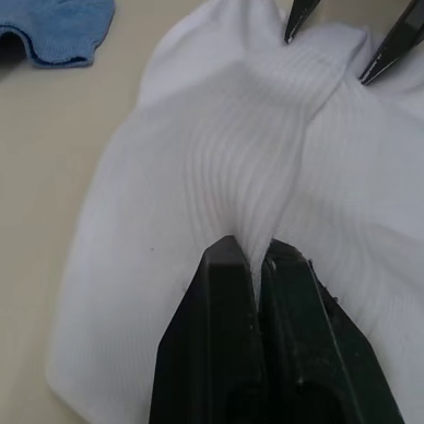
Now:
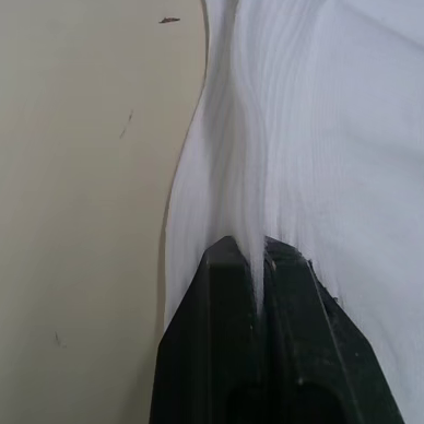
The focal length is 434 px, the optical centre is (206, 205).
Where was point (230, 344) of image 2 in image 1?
on the gripper
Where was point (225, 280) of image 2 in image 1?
on the gripper
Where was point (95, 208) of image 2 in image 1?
hidden
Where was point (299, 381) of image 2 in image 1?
on the gripper
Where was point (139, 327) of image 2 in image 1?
hidden
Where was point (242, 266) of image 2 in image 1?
on the gripper
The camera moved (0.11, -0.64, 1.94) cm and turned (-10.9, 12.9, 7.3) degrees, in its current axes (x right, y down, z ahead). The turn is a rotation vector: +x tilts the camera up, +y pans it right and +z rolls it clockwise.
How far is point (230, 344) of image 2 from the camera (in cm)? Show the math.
Match in image 1: it moves with the camera, so can't triangulate
Estimated depth ≈ 6.0 cm
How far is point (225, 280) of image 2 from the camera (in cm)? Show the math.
Match in image 1: it moves with the camera, so can't triangulate
Estimated depth ≈ 7.0 cm
